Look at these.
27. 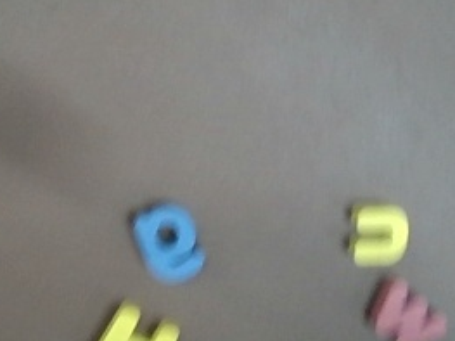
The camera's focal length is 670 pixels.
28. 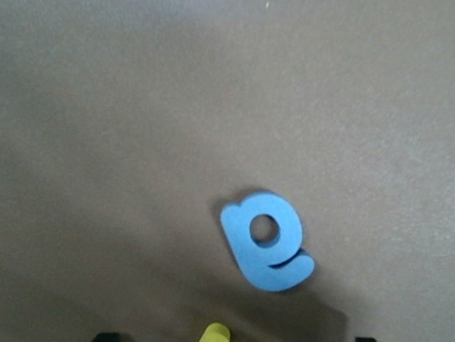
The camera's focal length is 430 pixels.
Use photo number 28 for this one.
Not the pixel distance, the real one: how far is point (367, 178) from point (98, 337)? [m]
0.106

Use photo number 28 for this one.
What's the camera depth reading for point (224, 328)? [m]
0.145

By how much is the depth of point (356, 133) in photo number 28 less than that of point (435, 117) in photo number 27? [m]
0.165

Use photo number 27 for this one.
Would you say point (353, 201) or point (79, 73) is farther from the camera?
point (353, 201)

